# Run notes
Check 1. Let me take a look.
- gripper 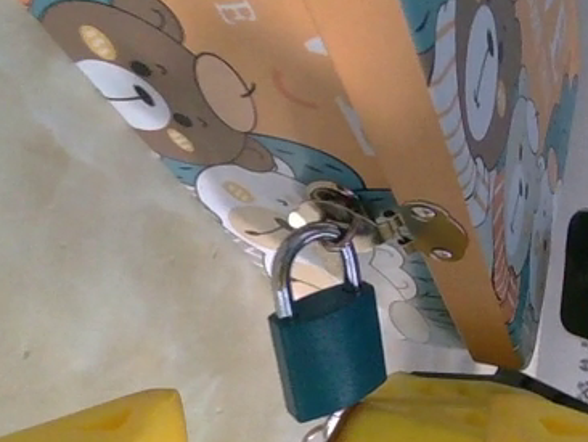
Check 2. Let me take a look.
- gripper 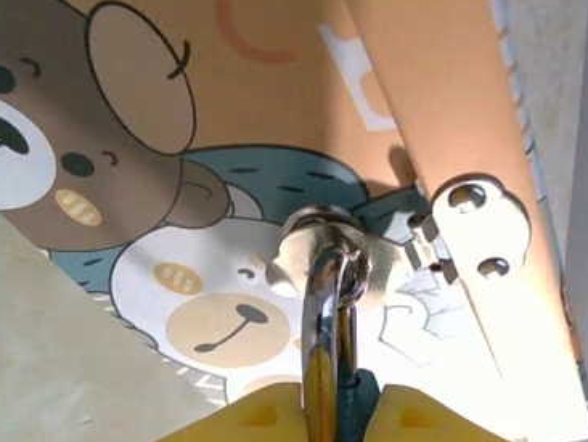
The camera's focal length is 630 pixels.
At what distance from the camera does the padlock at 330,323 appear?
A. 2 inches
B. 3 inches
B.
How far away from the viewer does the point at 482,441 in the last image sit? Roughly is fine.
3 inches
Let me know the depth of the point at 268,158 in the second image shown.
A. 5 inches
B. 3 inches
B.
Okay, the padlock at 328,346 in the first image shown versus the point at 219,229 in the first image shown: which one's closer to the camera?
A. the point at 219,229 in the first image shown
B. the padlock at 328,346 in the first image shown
B.
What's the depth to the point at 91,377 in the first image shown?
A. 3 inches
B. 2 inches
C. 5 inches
C.
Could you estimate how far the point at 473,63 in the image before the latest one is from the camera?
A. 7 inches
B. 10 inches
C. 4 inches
C.
